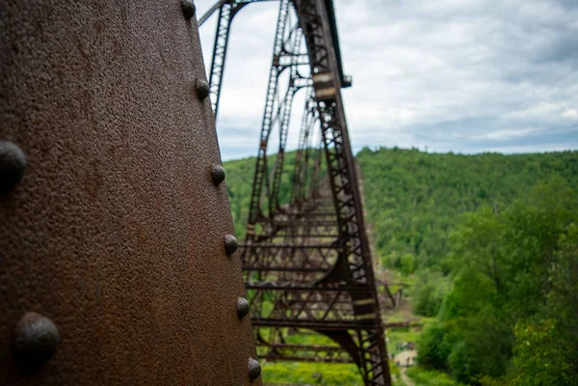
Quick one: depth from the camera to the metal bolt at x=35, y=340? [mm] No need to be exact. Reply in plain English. 439 millimeters.
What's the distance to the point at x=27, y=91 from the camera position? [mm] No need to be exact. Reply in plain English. I'd estimate 482 millimeters.
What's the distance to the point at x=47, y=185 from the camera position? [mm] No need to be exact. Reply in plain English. About 493 millimeters.
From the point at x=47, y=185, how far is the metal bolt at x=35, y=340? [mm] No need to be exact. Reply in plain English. Around 114 millimeters, point to point.
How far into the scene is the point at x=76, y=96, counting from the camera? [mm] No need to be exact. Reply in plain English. Its depth is about 532 millimeters.
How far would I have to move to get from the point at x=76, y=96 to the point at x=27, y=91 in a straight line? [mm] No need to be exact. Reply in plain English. It's about 54 millimeters.
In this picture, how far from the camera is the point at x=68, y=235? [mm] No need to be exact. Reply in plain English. Somewhere near 499 millimeters.
